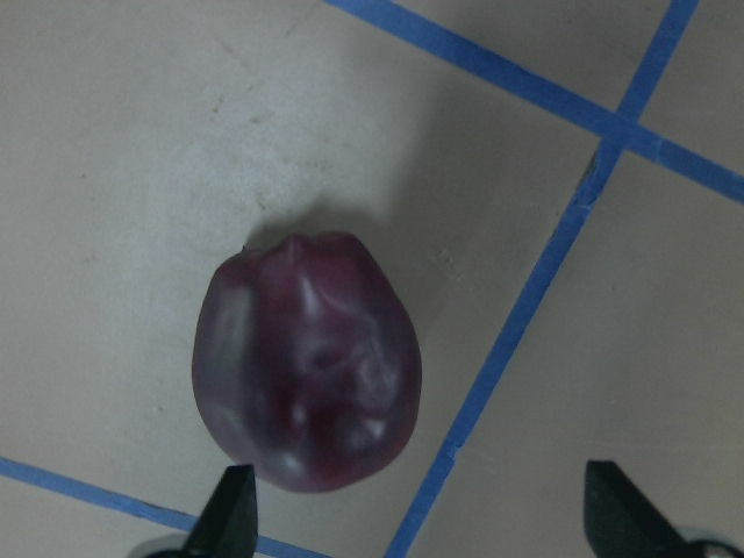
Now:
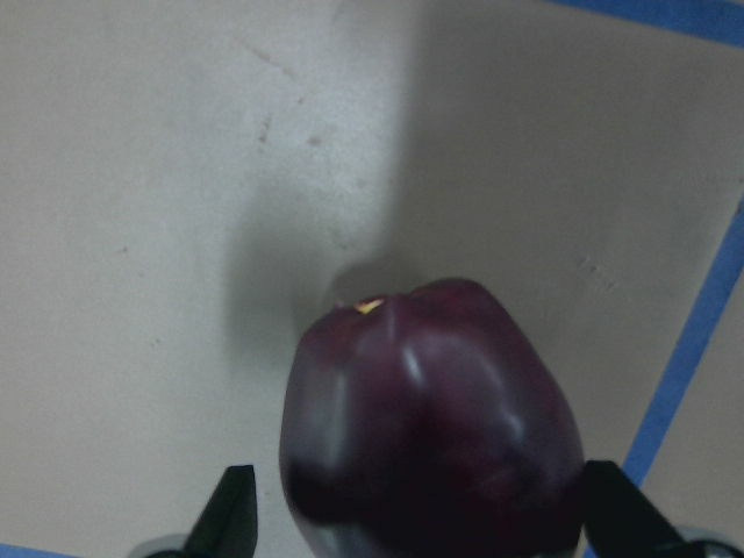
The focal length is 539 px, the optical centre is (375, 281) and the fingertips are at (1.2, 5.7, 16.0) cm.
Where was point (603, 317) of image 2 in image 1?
[452, 299]
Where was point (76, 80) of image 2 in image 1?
[75, 33]
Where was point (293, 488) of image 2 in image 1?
[200, 379]
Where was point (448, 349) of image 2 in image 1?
[331, 275]
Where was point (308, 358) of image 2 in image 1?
[222, 281]
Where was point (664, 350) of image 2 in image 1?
[493, 332]
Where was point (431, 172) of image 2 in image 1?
[339, 163]
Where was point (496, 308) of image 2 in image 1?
[370, 257]
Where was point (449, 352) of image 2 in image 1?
[332, 278]
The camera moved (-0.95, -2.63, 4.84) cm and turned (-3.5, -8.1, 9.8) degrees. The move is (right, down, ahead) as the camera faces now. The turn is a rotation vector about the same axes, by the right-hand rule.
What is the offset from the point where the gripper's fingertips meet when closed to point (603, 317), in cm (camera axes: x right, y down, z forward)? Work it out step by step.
Same point in image 1: (452, 299)
Lens distortion: small
Without the rotation = (452, 299) rotated by (3.5, 8.1, -9.8) degrees = (531, 246)
Parallax in x = 531 − 603 = -72 px
Pixels from centre = 531 − 375 = 156 px
Depth = (focal length × move right − pixels from centre × move ahead) ÷ parallax = (539 × (-0.95) − 156 × 4.84) ÷ (-72) = (-512.05 − 755.04) ÷ (-72) = -1267.09 ÷ (-72) = 17.6 cm
Right of the camera = (x − centre x) × depth ÷ focal length = (603 − 375) × 17.6 ÷ 539 = 7.4 cm
Down from the camera = (y − centre y) × depth ÷ focal length = (317 − 281) × 17.6 ÷ 539 = 1.2 cm
From the fingertips = (right, down, depth) − fingertips = (7.4, 1.2, 17.6) − (1.2, 5.7, 16.0) = (6.2, -4.5, 1.6) cm
Would closing now pinch that exact spot? no
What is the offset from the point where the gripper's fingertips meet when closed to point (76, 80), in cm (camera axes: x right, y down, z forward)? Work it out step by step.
Same point in image 1: (75, 33)
Lens distortion: small
Without the rotation = (75, 33) rotated by (3.5, 8.1, -9.8) degrees = (124, 58)
Parallax in x = 124 − 76 = 48 px
Pixels from centre = 124 − 375 = -251 px
Depth = (focal length × move right − pixels from centre × move ahead) ÷ parallax = (539 × (-0.95) − (-251) × 4.84) ÷ 48 = (-512.05 − (-1214.84)) ÷ 48 = 702.79 ÷ 48 = 14.6 cm
Right of the camera = (x − centre x) × depth ÷ focal length = (76 − 375) × 14.6 ÷ 539 = -8.1 cm
Down from the camera = (y − centre y) × depth ÷ focal length = (80 − 281) × 14.6 ÷ 539 = -5.4 cm
From the fingertips = (right, down, depth) − fingertips = (-8.1, -5.4, 14.6) − (1.2, 5.7, 16.0) = (-9.3, -11.1, -1.4) cm
Would closing now pinch that exact spot? no
